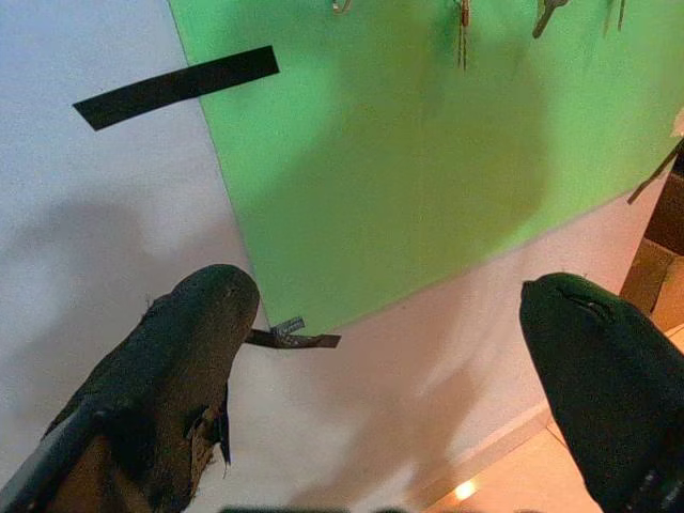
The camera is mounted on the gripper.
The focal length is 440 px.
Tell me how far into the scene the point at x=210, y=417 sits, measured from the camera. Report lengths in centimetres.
7.8 centimetres.

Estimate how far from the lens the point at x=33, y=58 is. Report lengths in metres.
0.223 metres.

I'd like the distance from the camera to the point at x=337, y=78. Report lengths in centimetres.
30.3 centimetres.

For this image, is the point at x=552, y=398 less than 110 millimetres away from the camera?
Yes.

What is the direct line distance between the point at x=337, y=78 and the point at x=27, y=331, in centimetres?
27.1 centimetres.

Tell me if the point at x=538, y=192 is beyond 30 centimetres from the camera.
Yes.

